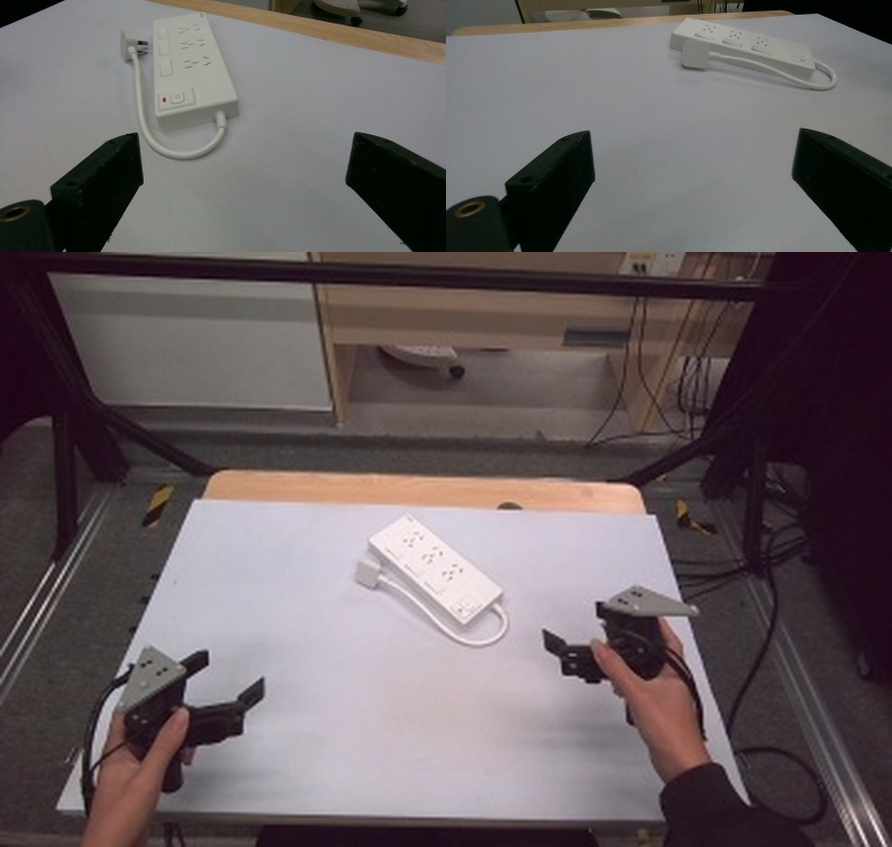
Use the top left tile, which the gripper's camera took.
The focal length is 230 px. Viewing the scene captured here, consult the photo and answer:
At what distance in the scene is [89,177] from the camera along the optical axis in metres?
0.063

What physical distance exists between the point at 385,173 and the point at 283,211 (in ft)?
0.390

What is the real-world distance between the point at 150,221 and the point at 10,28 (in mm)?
516

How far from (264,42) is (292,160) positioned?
0.206m

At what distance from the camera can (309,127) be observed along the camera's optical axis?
236mm

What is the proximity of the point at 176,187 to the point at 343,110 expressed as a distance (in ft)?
0.618

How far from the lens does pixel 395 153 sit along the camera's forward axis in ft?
0.241

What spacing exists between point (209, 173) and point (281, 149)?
7.1 centimetres

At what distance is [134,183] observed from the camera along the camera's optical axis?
8.6 centimetres

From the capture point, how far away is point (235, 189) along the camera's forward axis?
0.652 feet

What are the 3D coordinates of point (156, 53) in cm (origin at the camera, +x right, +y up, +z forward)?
(-8.7, 9.5, 30.4)

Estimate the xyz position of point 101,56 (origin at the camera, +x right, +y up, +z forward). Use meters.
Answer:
(-0.188, 0.108, 0.359)

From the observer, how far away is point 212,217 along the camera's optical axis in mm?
185

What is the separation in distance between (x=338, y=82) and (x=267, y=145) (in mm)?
129

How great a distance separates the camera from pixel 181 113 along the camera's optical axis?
0.233m

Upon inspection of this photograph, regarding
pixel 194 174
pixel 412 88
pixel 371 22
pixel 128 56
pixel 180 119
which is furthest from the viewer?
pixel 371 22

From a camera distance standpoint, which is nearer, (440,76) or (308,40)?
(440,76)

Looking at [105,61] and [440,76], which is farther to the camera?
[105,61]

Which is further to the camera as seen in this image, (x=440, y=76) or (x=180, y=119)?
(x=440, y=76)

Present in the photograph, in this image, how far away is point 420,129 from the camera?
22.6cm

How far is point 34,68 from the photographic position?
13.77 inches

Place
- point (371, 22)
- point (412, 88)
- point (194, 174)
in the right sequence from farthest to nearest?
point (371, 22) → point (412, 88) → point (194, 174)

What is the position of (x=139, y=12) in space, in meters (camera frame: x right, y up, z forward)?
(-0.162, 0.222, 0.453)
